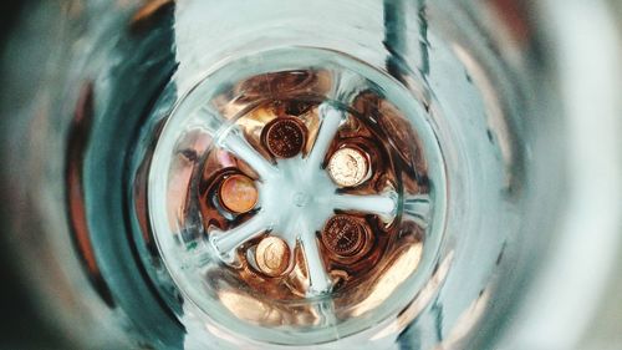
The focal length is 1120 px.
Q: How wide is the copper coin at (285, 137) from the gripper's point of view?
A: ~0.020m
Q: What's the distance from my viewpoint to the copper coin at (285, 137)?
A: ~0.522m
